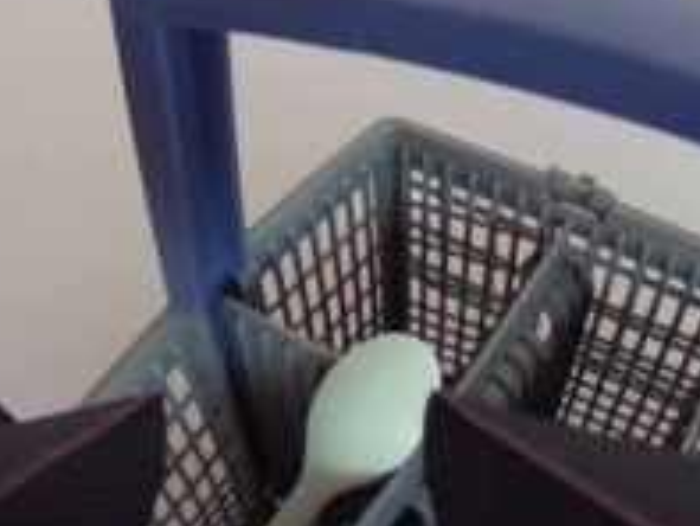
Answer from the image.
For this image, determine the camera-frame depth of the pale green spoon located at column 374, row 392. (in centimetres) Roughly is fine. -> 16 cm
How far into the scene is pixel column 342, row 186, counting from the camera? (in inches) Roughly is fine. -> 8 in
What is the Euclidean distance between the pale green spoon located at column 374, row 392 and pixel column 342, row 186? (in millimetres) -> 68 mm
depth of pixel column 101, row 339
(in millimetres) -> 322 mm
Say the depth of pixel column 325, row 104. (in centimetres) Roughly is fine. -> 42 cm
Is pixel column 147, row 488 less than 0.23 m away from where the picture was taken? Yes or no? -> yes
